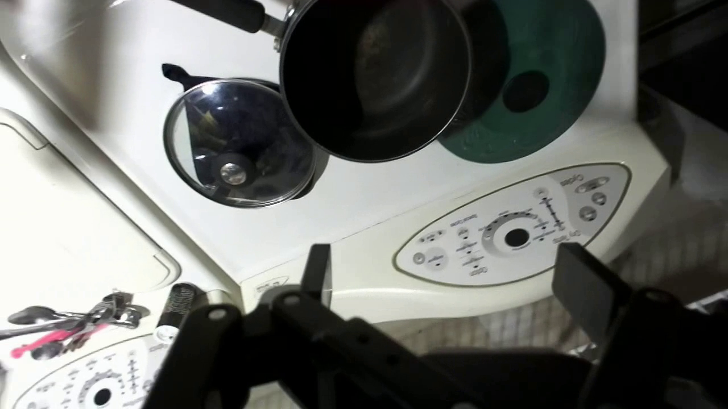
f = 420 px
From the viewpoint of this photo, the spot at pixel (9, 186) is 20.5in away.
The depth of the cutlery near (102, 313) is 26.9in.
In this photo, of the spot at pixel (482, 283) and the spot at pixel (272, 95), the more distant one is the spot at pixel (482, 283).
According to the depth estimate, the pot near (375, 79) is 20.4in from the camera.
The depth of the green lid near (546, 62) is 21.0in.
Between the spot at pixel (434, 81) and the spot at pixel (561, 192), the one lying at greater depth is the spot at pixel (561, 192).
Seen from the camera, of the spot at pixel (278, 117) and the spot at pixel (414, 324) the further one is the spot at pixel (414, 324).
